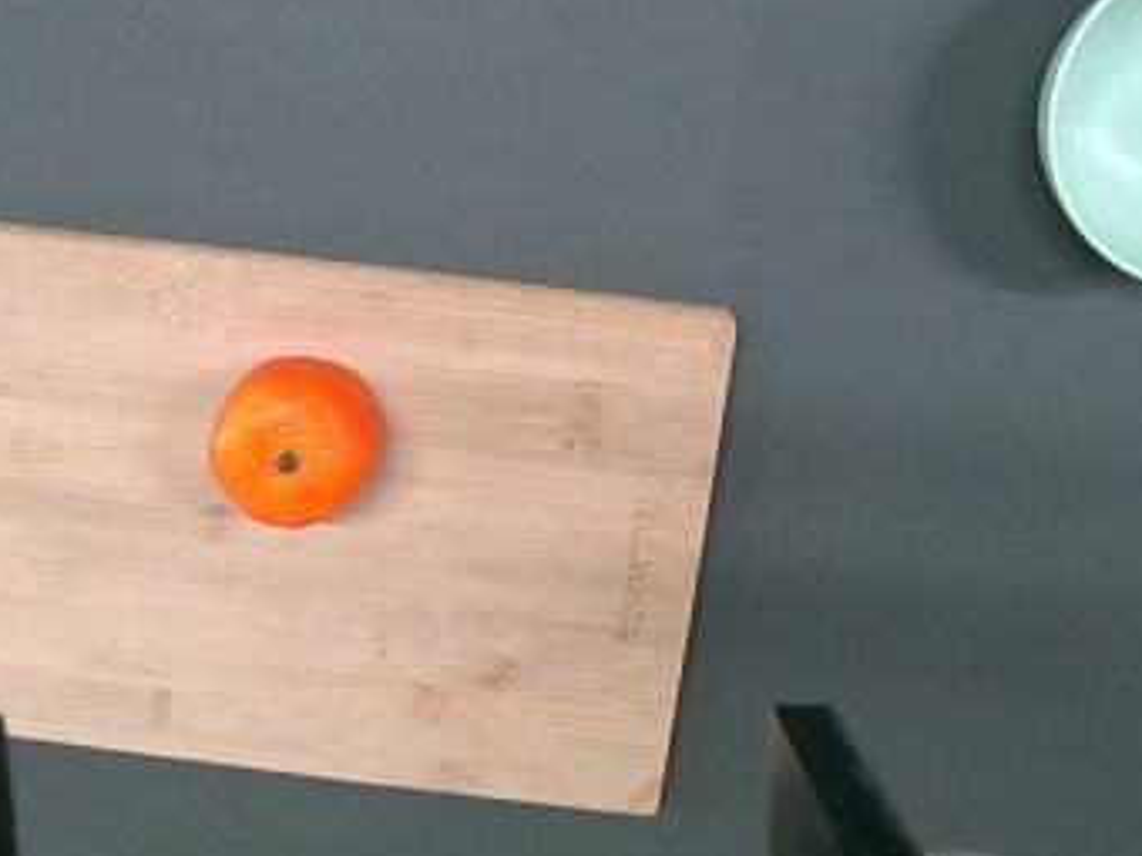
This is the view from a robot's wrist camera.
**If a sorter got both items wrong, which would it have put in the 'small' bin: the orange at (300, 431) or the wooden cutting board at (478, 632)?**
the wooden cutting board

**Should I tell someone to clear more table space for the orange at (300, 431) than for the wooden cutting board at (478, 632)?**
no

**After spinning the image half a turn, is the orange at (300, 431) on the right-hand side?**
yes

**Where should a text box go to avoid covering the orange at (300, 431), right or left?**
right

